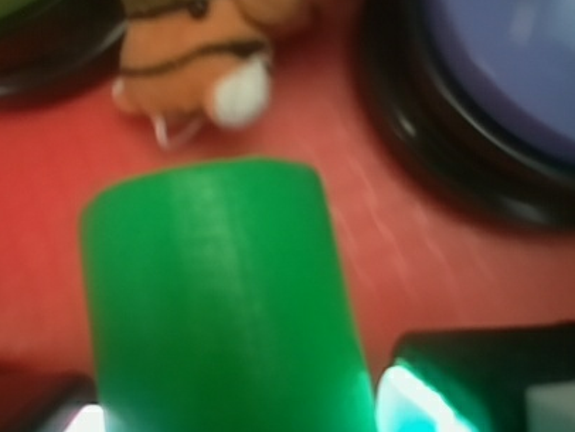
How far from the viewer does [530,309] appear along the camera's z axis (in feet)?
0.335

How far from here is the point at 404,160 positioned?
0.336 ft

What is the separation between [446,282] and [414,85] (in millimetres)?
42

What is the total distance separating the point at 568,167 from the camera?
3.18 inches

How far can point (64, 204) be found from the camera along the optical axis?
0.350 ft

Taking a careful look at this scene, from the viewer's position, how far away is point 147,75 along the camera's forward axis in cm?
8.6

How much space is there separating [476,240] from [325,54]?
53mm

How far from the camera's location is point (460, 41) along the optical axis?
76 millimetres

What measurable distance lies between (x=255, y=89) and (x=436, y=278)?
0.056 metres

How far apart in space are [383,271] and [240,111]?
4.7 centimetres

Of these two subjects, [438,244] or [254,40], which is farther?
[438,244]

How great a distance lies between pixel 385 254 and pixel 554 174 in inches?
1.42

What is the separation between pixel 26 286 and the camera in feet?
0.344

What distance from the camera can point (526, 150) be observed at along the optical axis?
8.1 cm

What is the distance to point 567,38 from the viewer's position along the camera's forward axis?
74 millimetres

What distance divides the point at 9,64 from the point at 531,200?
0.111 meters

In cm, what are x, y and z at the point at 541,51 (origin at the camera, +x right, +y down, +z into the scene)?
(4.0, -2.6, 7.4)

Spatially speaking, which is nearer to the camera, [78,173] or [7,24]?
[7,24]

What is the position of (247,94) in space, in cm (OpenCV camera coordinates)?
(-0.7, -2.2, 8.4)

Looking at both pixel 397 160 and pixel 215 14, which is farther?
pixel 397 160

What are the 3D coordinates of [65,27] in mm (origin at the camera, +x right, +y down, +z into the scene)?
(-45, -39, 92)
